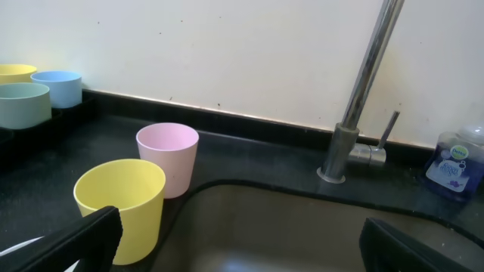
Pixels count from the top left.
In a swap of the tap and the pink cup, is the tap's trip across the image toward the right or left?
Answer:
left
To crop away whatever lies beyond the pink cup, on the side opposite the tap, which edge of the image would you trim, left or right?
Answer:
left
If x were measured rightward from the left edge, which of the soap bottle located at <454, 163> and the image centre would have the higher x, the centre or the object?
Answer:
the object
